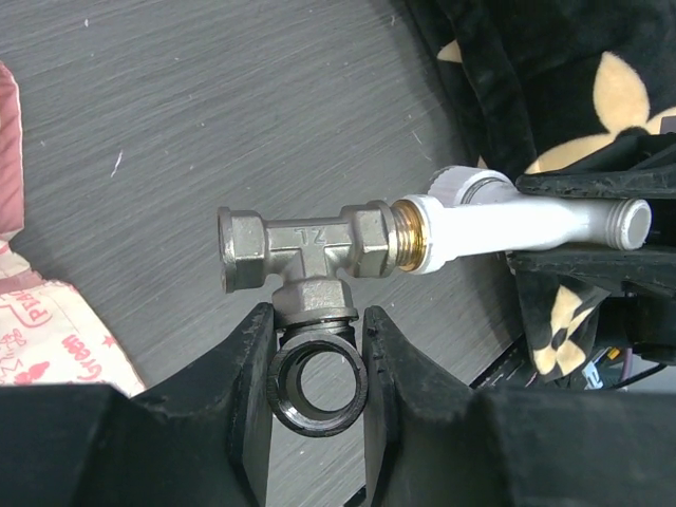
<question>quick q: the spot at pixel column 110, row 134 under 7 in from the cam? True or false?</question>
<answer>false</answer>
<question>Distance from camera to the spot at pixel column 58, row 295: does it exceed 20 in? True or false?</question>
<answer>false</answer>
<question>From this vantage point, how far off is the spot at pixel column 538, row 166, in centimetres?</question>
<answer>Roughly 45.9 cm from the viewpoint.</answer>
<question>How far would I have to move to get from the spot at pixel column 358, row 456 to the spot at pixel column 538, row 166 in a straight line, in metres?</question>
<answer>Roughly 0.337 m in a straight line.</answer>
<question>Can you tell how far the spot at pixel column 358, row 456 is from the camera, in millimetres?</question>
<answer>The depth is 443 mm.</answer>
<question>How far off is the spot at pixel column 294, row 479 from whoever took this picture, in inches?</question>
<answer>16.3 in, roughly.</answer>
